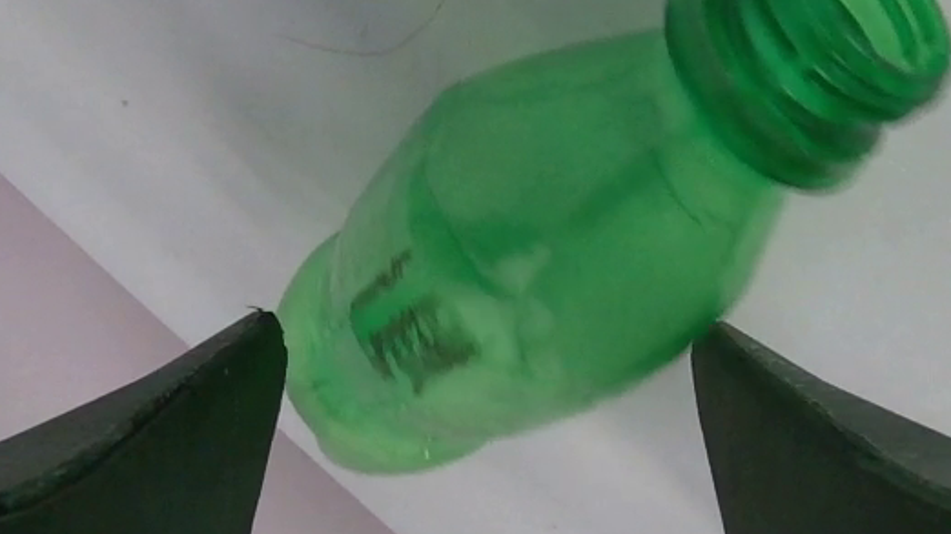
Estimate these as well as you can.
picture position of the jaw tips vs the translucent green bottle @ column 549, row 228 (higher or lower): Lower.
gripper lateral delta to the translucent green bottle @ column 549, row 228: 10 millimetres right.
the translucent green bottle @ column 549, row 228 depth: 109 millimetres.
